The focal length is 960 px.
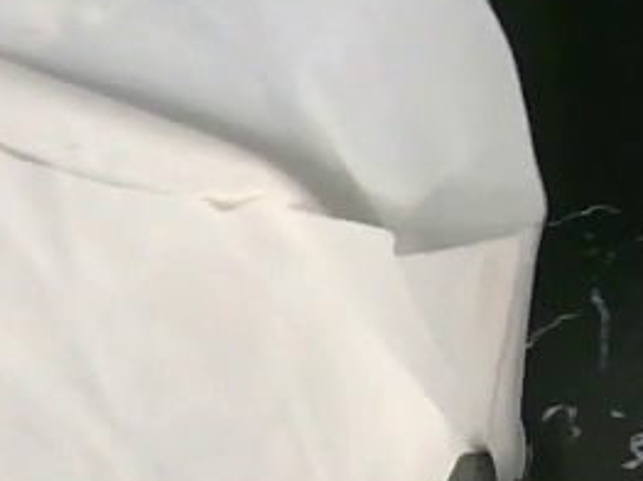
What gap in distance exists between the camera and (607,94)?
154 millimetres

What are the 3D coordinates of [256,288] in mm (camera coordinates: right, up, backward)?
(-11, -9, -183)

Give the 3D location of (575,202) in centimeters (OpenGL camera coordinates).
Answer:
(4.3, 0.7, -16.2)

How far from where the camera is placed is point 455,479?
0.130 metres

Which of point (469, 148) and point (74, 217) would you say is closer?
point (469, 148)

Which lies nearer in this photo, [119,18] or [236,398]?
[119,18]

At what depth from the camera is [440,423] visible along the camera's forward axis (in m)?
0.176

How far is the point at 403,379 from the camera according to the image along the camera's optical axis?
0.177 meters

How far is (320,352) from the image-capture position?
0.183 meters

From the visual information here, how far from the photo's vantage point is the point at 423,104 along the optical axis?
158 millimetres

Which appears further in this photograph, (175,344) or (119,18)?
(175,344)

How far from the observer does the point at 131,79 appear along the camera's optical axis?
17.4cm

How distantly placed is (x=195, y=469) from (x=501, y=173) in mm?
95

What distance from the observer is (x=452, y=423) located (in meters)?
0.173

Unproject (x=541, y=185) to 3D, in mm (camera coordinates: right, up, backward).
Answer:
(36, 9, -155)

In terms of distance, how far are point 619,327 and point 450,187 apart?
4.1 cm

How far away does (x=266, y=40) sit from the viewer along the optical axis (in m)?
0.165

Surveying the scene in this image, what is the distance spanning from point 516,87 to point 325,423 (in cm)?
7.7

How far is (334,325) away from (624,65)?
69mm

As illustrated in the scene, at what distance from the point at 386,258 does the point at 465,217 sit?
0.016 m

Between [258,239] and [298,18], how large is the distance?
0.129 ft
